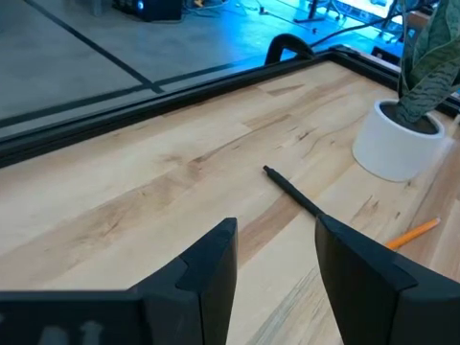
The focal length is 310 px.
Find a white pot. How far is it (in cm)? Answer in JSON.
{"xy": [393, 149], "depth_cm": 39.3}
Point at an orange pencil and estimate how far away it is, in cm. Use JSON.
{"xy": [412, 234], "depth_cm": 34.0}
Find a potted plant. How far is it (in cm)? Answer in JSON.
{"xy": [455, 56], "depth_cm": 32.6}
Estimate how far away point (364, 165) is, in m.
0.429
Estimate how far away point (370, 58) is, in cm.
78.1
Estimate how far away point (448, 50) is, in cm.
32.7
